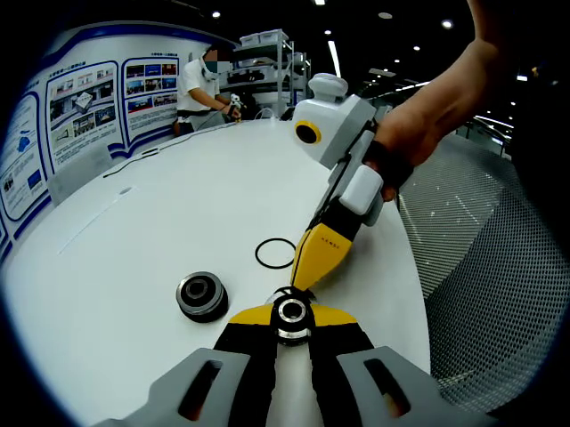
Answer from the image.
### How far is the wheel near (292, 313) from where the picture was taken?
Roughly 122 mm.

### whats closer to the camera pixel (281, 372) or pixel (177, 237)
Pixel (281, 372) is closest.

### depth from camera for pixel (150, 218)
It's about 248 mm away.

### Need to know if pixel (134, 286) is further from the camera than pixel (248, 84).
No

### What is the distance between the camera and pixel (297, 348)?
The depth is 112 mm.

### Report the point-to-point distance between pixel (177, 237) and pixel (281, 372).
Straight line: 198 mm.

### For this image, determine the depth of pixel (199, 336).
I'd say 114 mm.

